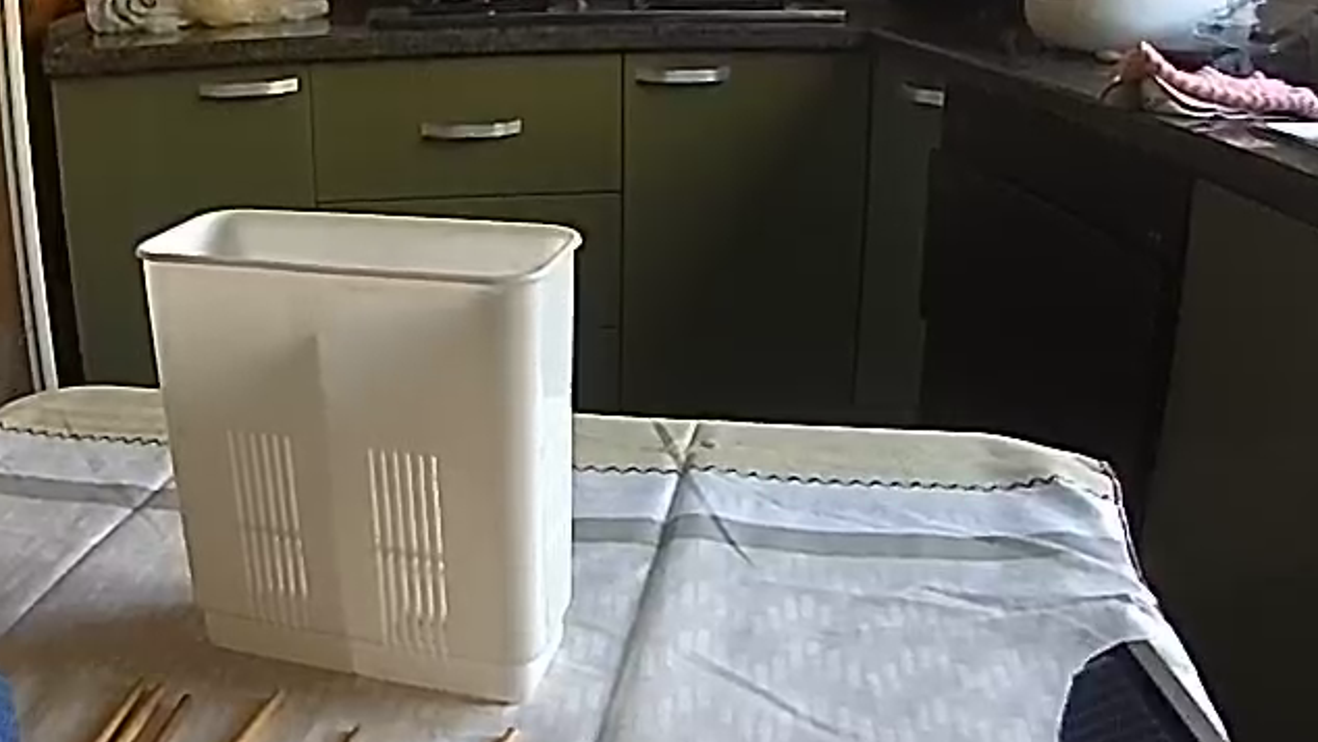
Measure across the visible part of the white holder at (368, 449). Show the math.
Actual size: about 16.6 cm
Opposite edges: (350, 673), (359, 212)
Apparent size = sqrt((359 - 350)^2 + (673 - 212)^2) = 461 px
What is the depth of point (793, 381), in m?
2.103
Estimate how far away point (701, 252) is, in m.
2.011
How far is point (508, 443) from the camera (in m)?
0.399
